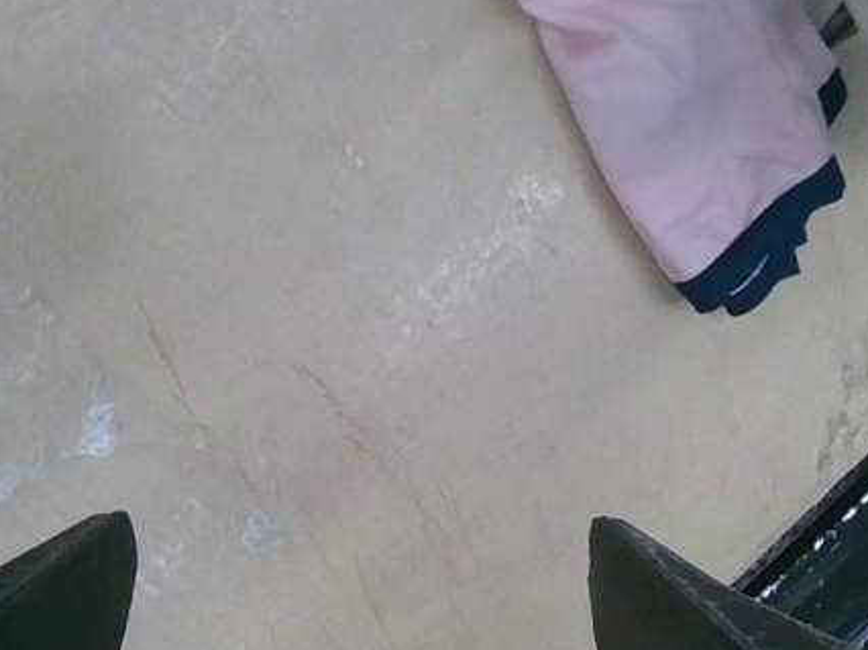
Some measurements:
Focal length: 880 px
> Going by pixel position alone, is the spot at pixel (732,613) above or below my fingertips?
In the picture, the spot at pixel (732,613) is below the fingertips.
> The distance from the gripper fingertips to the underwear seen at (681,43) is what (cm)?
My estimate: 23.1 centimeters.
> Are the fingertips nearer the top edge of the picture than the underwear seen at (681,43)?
No.
